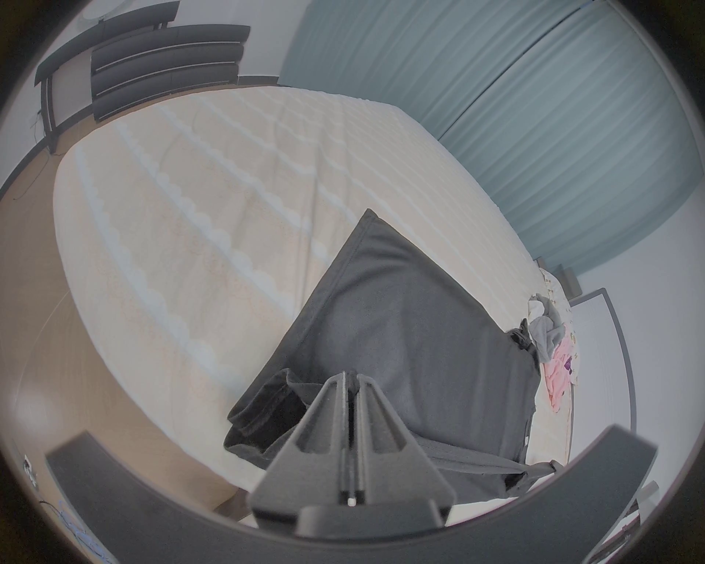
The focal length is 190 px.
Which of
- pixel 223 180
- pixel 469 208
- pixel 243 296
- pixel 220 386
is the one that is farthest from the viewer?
pixel 469 208

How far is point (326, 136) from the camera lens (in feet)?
1.039

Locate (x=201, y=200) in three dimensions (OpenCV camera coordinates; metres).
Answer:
(-0.153, -0.082, 0.154)

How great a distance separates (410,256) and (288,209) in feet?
0.574

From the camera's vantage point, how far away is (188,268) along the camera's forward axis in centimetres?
12.9

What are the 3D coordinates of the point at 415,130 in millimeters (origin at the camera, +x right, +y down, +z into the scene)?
(314, -751, 765)

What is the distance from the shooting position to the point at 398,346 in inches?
7.77

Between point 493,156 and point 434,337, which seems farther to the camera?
point 493,156

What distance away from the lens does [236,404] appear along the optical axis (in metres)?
0.112

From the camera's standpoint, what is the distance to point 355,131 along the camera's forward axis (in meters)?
0.394

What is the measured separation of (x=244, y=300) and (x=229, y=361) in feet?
0.166

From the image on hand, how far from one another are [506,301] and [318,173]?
0.532 m

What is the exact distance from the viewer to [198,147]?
0.173 meters

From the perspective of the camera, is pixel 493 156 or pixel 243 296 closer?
pixel 243 296

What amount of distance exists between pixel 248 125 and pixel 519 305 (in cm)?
79.1

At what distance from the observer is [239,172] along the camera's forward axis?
0.190m

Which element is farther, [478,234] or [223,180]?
[478,234]

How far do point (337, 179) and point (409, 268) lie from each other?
17.1cm

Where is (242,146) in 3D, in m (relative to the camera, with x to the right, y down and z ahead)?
(-0.153, -0.188, 0.208)

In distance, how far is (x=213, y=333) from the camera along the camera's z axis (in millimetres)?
124

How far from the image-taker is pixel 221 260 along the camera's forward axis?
0.147m

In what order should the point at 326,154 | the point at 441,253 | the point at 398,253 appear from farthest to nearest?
the point at 441,253 > the point at 326,154 > the point at 398,253

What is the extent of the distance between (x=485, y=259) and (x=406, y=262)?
33.2 centimetres
